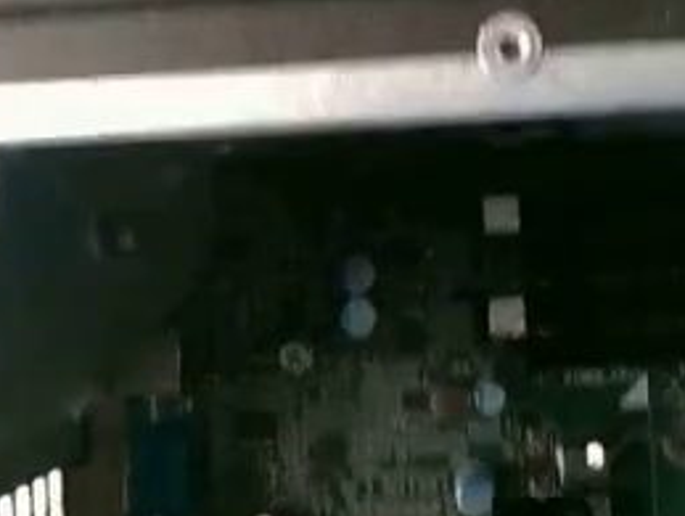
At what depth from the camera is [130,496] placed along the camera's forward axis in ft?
0.745

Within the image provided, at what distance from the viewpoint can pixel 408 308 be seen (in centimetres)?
23.0

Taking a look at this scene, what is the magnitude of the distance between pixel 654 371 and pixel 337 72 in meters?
0.160

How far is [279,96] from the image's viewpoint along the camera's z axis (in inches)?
3.23

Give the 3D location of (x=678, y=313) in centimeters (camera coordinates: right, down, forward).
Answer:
(7.1, 1.2, 21.9)

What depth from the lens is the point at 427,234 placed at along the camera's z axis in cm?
22.9

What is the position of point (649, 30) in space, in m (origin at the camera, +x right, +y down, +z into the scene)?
(0.023, -0.017, 0.077)

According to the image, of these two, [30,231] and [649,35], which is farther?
[30,231]

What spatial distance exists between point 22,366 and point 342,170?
0.108 meters

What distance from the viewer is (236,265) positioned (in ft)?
0.774

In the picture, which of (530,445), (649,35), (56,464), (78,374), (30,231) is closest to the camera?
(649,35)

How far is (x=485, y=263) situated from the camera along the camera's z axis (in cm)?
21.0

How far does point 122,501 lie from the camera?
0.737 feet

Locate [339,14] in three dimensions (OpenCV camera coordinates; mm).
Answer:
(0, -19, 81)

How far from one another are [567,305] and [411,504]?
5.4 centimetres

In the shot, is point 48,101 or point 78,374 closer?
point 48,101

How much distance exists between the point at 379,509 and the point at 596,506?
4.6 centimetres

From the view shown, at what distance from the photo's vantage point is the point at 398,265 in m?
0.230

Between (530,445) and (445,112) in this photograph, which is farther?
(530,445)

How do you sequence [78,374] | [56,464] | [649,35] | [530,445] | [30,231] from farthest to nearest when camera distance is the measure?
[530,445] → [56,464] → [78,374] → [30,231] → [649,35]

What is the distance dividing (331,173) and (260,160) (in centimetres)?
1.6

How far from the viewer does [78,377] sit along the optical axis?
159 millimetres

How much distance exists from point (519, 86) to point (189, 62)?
0.085 feet
